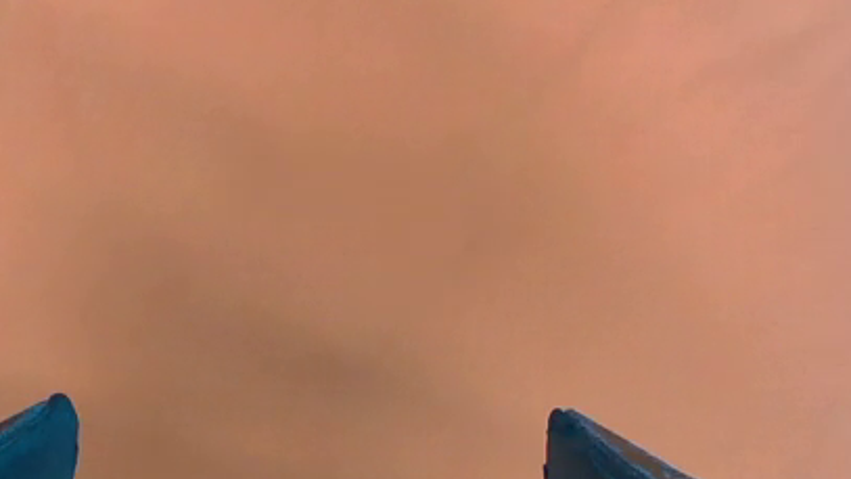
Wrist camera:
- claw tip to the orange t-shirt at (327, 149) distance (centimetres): 13.9
